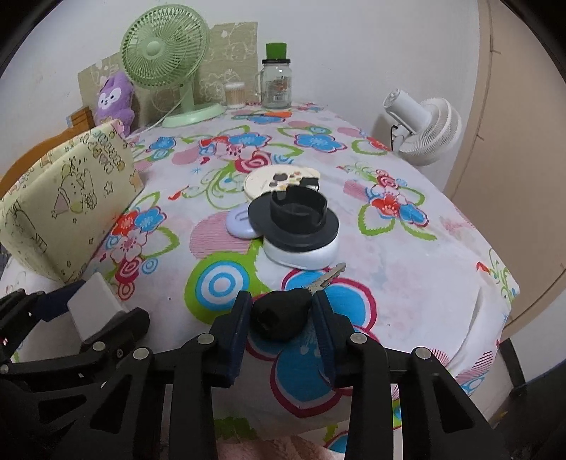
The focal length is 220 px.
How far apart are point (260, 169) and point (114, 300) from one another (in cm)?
18.8

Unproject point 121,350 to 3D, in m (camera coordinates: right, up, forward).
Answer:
(-0.081, -0.056, 0.079)

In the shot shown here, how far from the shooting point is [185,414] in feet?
0.135

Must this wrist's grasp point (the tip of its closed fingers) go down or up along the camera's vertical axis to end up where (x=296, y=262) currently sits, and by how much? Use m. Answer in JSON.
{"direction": "up", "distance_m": 0.024}

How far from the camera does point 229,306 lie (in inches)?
5.05

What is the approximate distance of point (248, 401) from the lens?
89mm

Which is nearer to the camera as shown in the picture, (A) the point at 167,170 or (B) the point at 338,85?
(A) the point at 167,170

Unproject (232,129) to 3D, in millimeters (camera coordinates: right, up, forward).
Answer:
(-92, 213, 366)

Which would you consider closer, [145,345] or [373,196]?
[145,345]

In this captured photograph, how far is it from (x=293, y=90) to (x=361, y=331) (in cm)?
70.5

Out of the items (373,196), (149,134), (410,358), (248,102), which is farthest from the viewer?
(248,102)

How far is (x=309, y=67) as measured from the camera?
20.41 inches

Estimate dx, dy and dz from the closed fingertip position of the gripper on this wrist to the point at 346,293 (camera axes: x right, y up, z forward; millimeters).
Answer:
(41, 3, 4)

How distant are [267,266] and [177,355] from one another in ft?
0.293

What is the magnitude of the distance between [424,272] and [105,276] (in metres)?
0.260

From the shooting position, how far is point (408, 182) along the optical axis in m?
0.236

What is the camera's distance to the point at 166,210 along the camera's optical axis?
0.643ft

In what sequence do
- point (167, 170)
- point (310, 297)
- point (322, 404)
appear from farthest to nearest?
point (167, 170) → point (310, 297) → point (322, 404)

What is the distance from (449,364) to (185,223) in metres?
0.234

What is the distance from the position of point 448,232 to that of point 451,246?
22 millimetres

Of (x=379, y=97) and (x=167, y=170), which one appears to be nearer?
(x=167, y=170)

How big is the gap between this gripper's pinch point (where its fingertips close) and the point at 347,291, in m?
0.043

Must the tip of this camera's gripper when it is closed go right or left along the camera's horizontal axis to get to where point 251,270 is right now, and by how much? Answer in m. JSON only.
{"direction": "left", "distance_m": 0.021}

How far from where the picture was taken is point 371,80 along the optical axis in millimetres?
568

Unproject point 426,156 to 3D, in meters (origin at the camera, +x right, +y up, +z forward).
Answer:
(0.460, 0.269, 0.536)

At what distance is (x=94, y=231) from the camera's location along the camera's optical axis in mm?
151

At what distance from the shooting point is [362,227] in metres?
0.176
